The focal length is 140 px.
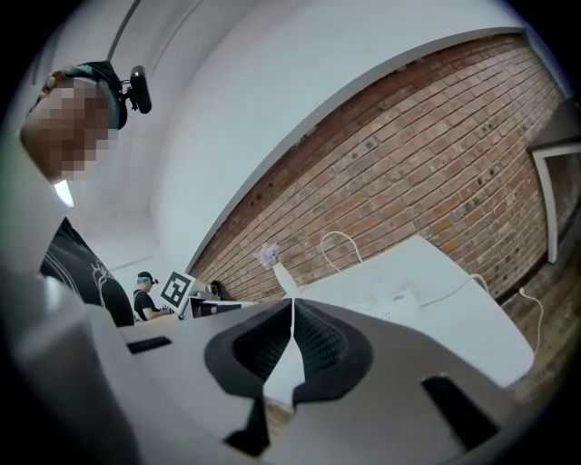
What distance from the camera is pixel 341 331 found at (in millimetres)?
62

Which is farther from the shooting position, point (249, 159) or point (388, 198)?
point (249, 159)

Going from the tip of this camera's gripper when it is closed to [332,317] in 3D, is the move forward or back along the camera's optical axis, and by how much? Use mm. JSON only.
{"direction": "back", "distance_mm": 31}

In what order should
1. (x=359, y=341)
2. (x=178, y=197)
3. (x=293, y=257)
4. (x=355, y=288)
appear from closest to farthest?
1. (x=359, y=341)
2. (x=355, y=288)
3. (x=293, y=257)
4. (x=178, y=197)

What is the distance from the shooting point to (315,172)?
66.3 cm

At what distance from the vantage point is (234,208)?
994 mm

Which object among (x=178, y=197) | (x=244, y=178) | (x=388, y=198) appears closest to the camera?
(x=388, y=198)

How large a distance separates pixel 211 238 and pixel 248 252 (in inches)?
20.26

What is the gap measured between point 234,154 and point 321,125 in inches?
20.13

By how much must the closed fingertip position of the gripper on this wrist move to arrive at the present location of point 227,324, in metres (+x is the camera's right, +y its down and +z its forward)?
(-0.027, -0.004, -0.046)

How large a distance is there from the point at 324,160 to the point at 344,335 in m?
0.72

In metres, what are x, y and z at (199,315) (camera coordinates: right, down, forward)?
(-0.154, 0.140, 0.183)

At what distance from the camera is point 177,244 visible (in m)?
1.48

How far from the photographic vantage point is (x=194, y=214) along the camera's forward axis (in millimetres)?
1067

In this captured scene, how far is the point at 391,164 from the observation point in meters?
0.49

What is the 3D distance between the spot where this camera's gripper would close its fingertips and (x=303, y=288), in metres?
0.75

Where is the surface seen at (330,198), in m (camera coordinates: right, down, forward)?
(0.195, -0.167, 0.656)

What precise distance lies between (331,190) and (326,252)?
0.32 m

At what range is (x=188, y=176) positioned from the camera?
1023mm

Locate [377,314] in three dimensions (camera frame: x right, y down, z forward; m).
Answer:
(0.217, 0.209, 0.283)

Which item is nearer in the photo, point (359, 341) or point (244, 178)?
point (359, 341)

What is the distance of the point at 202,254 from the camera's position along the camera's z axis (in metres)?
1.42

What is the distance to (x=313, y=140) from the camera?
2.062 feet

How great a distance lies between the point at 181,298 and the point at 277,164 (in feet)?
2.53

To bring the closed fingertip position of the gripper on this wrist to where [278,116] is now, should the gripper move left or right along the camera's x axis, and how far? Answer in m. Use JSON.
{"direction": "left", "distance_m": 0.057}

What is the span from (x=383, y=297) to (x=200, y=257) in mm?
1795
